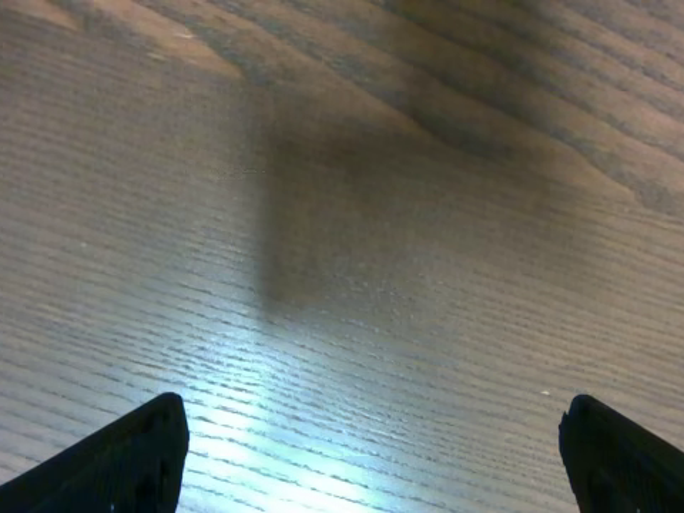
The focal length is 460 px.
How far from the camera would you say the spot at pixel (220, 307) is? 7.0 inches.
How far from the camera would you say the spot at pixel (413, 314) is? 7.1 inches.
How far from the camera would you say the spot at pixel (328, 43) is? 6.8 inches.
How far from the camera would you say the spot at pixel (114, 329) is? 7.0 inches.
How far from the camera would you say the spot at pixel (351, 335) is? 7.1 inches.
How far from the camera would you say the spot at pixel (348, 69) is? 6.9 inches.
Depth to the spot at pixel (402, 168), please. 6.9 inches.
